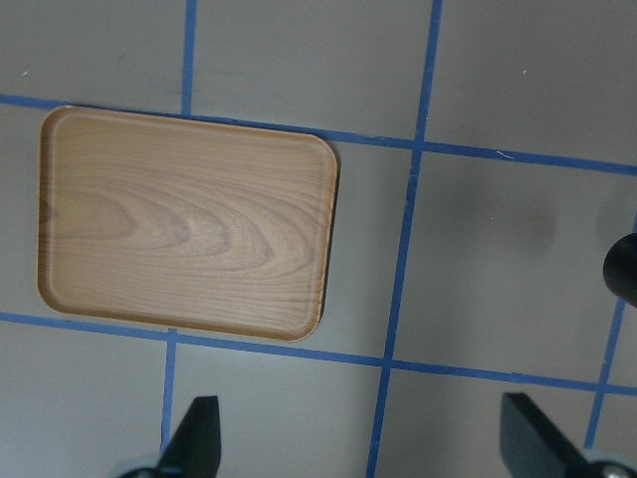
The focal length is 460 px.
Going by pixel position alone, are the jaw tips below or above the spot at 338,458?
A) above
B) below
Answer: A)
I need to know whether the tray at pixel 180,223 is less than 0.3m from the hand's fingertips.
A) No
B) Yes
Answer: A)
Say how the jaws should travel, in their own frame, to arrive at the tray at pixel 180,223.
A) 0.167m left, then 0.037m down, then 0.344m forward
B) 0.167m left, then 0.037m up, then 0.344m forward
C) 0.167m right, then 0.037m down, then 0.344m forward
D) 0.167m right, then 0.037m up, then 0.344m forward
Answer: B)
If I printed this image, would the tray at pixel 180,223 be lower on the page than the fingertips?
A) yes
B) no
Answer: B)
